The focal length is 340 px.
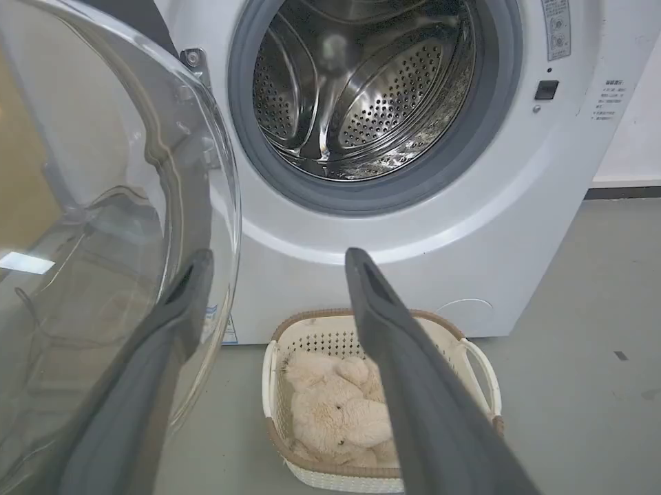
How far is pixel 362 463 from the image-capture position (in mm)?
464

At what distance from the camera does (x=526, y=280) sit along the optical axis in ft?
1.94

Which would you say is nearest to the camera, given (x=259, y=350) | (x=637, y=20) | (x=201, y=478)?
(x=637, y=20)

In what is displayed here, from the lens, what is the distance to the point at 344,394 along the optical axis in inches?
18.34

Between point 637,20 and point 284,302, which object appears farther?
point 284,302

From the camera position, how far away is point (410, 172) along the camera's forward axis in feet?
1.64

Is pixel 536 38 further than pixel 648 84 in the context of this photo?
No

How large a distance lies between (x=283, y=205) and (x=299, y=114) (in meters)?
0.37

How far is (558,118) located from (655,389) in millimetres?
544

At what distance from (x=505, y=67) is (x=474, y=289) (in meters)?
0.34

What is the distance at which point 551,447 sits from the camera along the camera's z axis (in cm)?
55.4

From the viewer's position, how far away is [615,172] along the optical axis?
1.07 m

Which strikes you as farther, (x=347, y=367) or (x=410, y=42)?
(x=410, y=42)

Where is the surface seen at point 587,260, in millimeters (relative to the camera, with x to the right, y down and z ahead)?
(641, 32, 909)

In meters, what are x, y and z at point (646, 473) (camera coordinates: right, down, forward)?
(0.467, 0.334, 0.525)

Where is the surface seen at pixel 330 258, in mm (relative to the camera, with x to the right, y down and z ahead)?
(-2, 19, 533)

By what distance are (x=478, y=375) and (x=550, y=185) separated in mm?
381

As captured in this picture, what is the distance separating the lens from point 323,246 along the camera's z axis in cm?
52.8

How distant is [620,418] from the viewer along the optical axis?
0.59 metres

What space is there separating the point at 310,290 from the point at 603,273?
2.479 ft

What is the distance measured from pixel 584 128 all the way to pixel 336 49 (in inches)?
18.81

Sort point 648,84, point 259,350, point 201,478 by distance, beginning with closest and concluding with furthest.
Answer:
1. point 201,478
2. point 259,350
3. point 648,84

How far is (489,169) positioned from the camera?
1.559 ft
